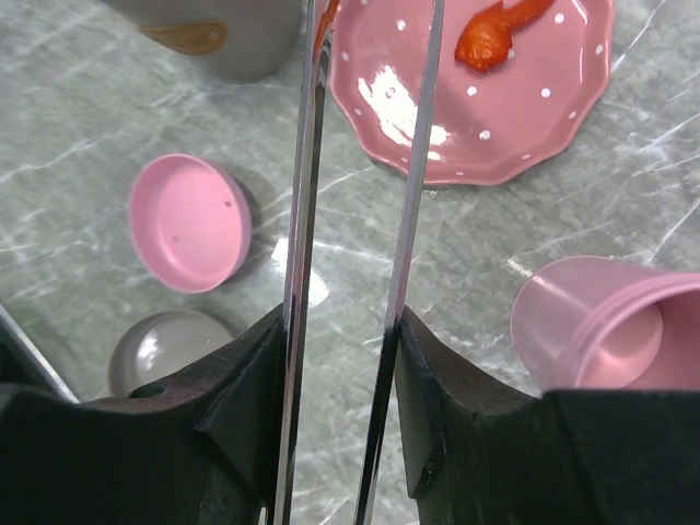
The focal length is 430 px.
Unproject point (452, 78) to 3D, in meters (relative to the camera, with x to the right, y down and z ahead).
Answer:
(0.070, -0.136, 0.319)

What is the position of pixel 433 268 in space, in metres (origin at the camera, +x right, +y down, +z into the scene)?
(0.060, 0.007, 0.341)

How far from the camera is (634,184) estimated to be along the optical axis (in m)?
0.309

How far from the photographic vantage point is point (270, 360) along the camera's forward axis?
105 mm

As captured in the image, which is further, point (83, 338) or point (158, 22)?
point (83, 338)

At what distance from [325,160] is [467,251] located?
0.135m

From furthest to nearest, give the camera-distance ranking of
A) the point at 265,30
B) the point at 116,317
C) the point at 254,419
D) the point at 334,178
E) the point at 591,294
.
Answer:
the point at 116,317 > the point at 334,178 > the point at 265,30 > the point at 591,294 > the point at 254,419

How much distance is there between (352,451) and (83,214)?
0.326m

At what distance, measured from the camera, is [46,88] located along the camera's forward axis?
0.395m

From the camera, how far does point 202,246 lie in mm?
370

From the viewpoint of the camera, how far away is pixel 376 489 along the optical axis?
36.0 cm

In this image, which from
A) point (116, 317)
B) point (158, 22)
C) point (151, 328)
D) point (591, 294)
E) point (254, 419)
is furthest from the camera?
point (116, 317)

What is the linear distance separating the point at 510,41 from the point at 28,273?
472 millimetres

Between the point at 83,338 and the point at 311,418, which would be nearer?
the point at 311,418

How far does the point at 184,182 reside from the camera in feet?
1.192

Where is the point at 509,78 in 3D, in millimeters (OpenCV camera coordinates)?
(110, -132, 311)

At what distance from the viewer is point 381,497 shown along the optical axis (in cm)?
36.1

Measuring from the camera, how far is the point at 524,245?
0.327m

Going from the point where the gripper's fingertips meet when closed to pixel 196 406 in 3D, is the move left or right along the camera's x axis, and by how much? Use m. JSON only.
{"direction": "left", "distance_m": 0.020}

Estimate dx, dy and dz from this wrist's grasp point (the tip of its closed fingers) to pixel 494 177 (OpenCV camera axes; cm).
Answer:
(10.3, -7.7, 15.8)

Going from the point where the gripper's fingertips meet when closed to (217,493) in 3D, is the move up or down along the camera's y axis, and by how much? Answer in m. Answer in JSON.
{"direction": "down", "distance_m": 0.021}

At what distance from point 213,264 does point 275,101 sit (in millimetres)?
146

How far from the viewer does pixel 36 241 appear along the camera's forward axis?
16.11 inches

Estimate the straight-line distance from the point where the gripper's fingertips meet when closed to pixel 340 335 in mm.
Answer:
214

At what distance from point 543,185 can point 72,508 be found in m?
0.336

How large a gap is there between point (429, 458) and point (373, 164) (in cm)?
29.7

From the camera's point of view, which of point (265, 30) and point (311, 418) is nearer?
point (265, 30)
